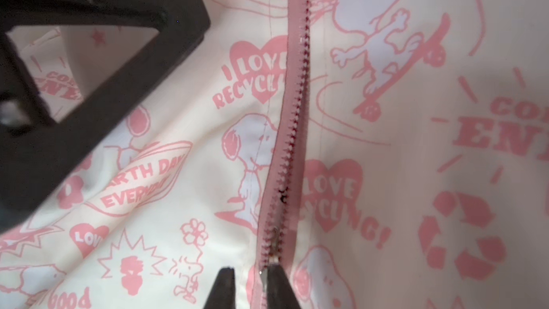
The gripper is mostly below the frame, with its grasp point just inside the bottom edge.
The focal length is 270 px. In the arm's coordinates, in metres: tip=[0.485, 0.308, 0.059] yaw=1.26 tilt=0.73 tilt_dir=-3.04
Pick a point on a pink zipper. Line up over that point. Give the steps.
Pink zipper: at (280, 205)
Going straight down, the gripper lands at: (266, 273)
Offset right in the picture ≈ 0.008 m
Offset up in the picture ≈ 0.027 m
Picture right, in the arm's axes = (cos(yaw), sin(yaw)) = (cos(1.26), sin(1.26)) = (0.306, 0.952)
Picture up, in the arm's axes = (-sin(yaw), cos(yaw)) = (-0.952, 0.306)
Move = offset right * picture right + offset up * picture up = 0.008 * (0.306, 0.952) + 0.027 * (-0.952, 0.306) = (-0.023, 0.016) m
Goal = tip + move = (0.485, 0.308) + (-0.023, 0.016) = (0.462, 0.324) m
Distance to move = sqrt((-0.023)^2 + 0.016^2) = 0.028 m
Lined up before moving (within 0.02 m)? 0.028 >= 0.02, so no
